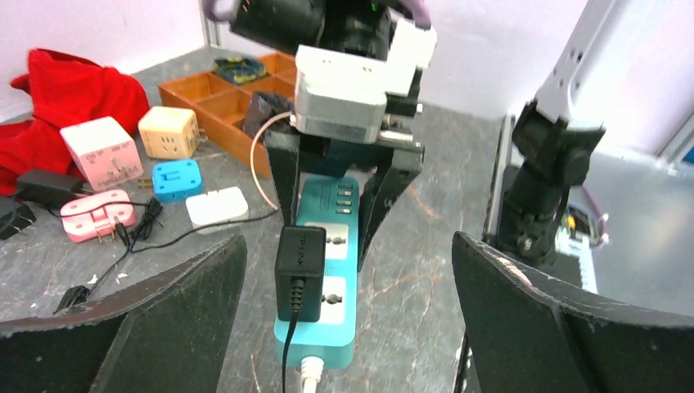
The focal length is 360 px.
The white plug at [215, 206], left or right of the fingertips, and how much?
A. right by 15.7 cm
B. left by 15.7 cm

B.

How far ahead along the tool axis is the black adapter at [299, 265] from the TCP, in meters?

0.010 m

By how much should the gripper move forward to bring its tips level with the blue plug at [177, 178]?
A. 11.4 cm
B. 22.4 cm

B.

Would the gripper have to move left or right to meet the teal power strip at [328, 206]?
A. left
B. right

A.

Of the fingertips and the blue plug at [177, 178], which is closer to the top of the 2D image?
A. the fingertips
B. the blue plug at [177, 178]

B.

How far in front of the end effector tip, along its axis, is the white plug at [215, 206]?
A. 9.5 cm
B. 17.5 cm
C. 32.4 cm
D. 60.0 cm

B.

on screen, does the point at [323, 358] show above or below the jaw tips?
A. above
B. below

B.

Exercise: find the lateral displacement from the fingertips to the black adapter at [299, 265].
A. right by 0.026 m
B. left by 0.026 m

B.

